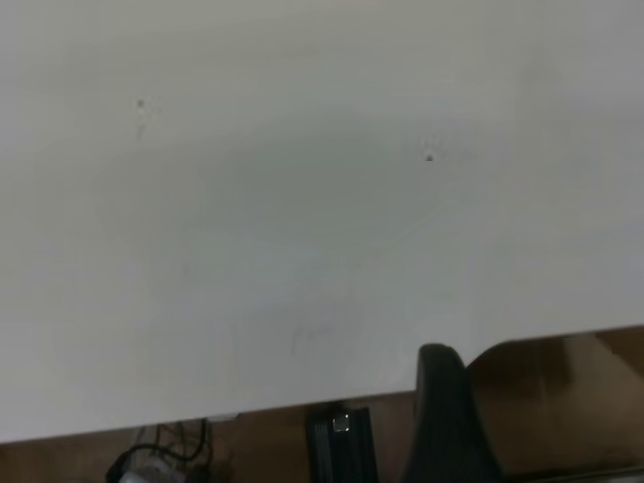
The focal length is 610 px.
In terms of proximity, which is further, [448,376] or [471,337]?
[471,337]

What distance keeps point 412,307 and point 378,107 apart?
150 millimetres

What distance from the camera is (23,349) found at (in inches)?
16.30

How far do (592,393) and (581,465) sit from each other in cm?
14.9

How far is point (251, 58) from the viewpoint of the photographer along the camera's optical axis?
46.2 cm

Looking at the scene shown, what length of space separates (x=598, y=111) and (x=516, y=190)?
87 millimetres

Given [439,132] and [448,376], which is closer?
[448,376]

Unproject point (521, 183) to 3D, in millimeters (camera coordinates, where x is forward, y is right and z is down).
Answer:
(442, 138, -47)

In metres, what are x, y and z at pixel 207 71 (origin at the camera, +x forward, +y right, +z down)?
(0.459, -0.090, -0.131)

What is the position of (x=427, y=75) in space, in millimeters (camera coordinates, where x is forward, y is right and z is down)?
(460, 73, -129)

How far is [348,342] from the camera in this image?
41.6cm

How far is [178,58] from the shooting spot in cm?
46.1

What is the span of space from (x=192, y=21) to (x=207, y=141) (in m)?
0.097

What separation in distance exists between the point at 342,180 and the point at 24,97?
0.787ft

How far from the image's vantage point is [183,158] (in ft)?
1.457

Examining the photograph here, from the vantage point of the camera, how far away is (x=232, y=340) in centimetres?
41.6

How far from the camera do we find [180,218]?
434mm

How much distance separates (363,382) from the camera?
0.410 meters

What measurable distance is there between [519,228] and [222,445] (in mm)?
982

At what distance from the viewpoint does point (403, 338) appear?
417 millimetres
